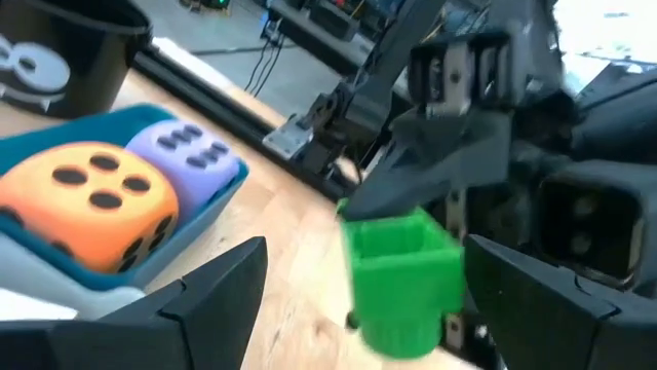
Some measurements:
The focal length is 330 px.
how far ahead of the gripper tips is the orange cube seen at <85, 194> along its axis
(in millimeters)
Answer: 85 millimeters.
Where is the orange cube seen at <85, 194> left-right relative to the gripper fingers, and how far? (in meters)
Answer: Left 0.16 meters.
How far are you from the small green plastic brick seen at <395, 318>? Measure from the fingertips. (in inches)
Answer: 1 inch.
